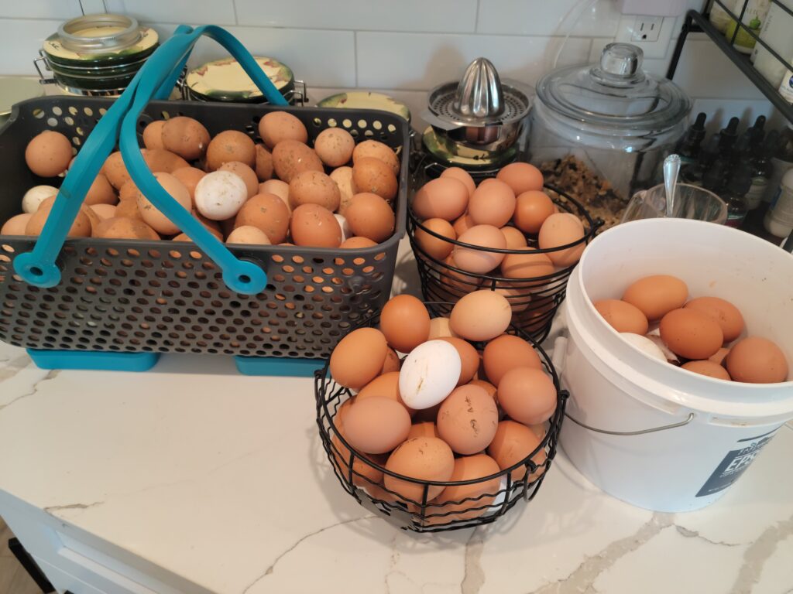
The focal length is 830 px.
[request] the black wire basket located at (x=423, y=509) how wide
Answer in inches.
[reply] It measures about 7.2 in.
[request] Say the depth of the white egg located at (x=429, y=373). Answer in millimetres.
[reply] The camera is 651 mm from the white egg located at (x=429, y=373).
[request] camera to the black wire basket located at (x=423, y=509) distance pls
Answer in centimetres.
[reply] Close to 62.7 cm.
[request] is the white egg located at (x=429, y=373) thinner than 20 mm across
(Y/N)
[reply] N
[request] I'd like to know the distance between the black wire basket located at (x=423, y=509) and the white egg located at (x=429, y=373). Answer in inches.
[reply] About 4.1 in.
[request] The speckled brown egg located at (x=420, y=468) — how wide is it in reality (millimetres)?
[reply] 48 mm wide.
